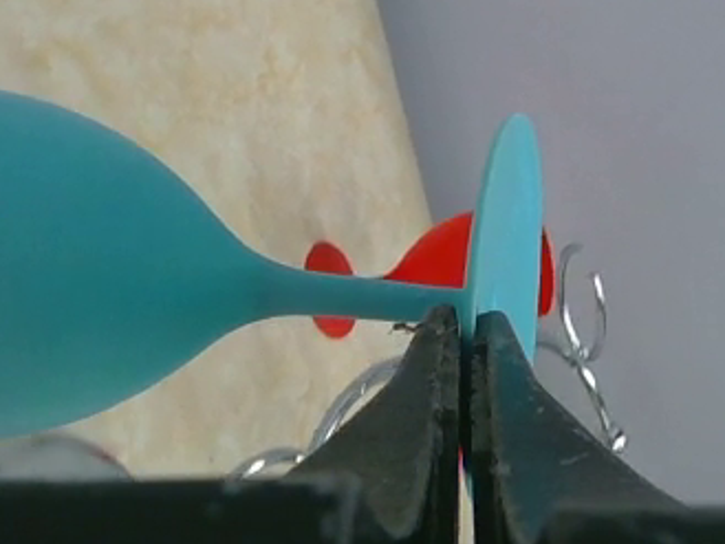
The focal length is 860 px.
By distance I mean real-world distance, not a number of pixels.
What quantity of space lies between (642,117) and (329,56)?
1.021 ft

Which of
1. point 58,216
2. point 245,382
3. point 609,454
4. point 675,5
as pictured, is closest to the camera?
point 609,454

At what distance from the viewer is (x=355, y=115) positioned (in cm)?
75.3

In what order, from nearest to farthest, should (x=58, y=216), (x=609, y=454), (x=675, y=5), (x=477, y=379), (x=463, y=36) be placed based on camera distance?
1. (x=609, y=454)
2. (x=477, y=379)
3. (x=58, y=216)
4. (x=675, y=5)
5. (x=463, y=36)

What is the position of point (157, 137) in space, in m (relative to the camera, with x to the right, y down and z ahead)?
(-0.121, -0.081, 0.525)

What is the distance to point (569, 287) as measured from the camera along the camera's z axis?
2.882 feet

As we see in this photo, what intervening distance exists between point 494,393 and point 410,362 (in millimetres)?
17

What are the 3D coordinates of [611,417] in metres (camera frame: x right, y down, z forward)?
(0.262, 0.153, 0.890)

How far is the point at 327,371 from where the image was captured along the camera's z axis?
64.6 centimetres

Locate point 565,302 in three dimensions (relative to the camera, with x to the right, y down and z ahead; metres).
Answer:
(0.212, 0.032, 0.885)

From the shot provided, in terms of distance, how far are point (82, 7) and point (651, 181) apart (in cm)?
55.1

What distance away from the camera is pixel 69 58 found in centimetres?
47.5

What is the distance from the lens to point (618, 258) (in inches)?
33.46

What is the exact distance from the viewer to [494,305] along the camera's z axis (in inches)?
6.18

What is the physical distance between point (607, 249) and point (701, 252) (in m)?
0.094

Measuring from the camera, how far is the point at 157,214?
0.150m

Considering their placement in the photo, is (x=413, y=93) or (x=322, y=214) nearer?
(x=322, y=214)

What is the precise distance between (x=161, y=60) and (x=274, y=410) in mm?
235

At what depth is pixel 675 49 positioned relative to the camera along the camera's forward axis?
2.555 ft

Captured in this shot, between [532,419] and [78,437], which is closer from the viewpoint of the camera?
[532,419]

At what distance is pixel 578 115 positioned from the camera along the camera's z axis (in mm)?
835

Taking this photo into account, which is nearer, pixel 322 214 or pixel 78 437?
pixel 78 437

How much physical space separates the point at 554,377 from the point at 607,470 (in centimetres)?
85.2
